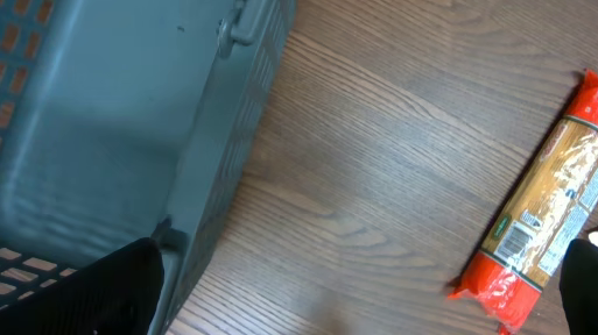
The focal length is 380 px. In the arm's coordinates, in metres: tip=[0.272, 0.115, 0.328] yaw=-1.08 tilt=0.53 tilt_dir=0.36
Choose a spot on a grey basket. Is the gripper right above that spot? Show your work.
Grey basket: pixel (133, 49)
Going straight down, the gripper lands at: (331, 176)
Offset right in the image ≈ -0.219 m
Offset up in the image ≈ 0.137 m
Image right, in the arm's axes = (cos(yaw), sin(yaw)) = (cos(-1.08), sin(-1.08)) = (0.471, -0.882)
Image up, in the arm's axes = (-sin(yaw), cos(yaw)) = (0.882, 0.471)
Move = offset right × image right + offset up × image up = -0.219 × (0.471, -0.882) + 0.137 × (0.882, 0.471) = (0.018, 0.258) m
New position = tip + move = (0.272, 0.115) + (0.018, 0.258) = (0.290, 0.373) m
Distance to move = √(0.018² + 0.258²) = 0.259 m
Lined up (within 0.02 m)? 0.259 ≥ 0.02, so no
